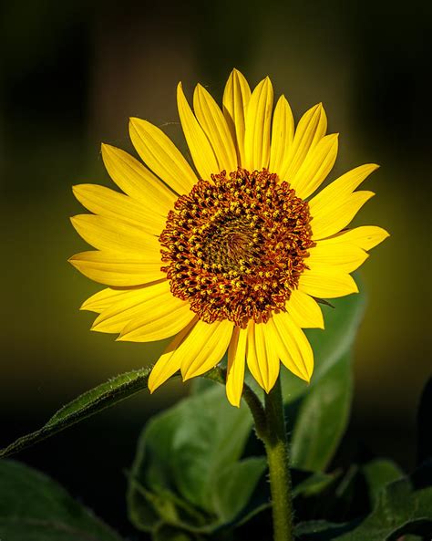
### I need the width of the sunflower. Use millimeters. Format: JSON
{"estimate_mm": 84}

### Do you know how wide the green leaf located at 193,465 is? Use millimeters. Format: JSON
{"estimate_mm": 48}

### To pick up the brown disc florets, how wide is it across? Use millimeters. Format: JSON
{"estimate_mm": 41}

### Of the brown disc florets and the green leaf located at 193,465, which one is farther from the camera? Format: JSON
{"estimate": "green leaf"}

